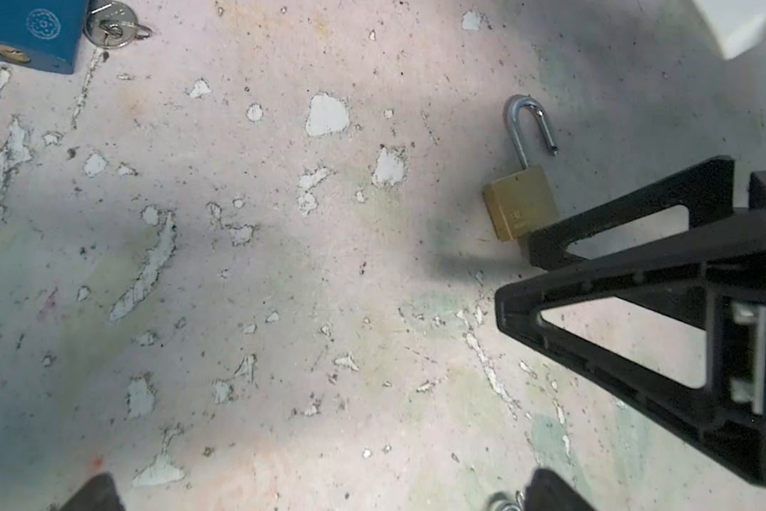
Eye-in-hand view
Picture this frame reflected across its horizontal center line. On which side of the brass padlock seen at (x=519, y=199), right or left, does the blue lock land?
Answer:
left
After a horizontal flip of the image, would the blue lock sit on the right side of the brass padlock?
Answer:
yes
